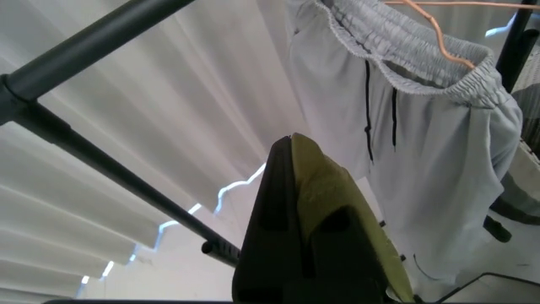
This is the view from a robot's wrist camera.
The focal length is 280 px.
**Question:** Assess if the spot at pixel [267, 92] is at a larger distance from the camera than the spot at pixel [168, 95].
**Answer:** yes

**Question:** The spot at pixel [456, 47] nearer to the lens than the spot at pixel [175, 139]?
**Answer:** yes

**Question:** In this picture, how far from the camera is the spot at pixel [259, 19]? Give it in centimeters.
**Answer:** about 89.9 cm

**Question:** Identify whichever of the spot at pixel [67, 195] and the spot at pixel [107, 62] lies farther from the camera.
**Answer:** the spot at pixel [67, 195]

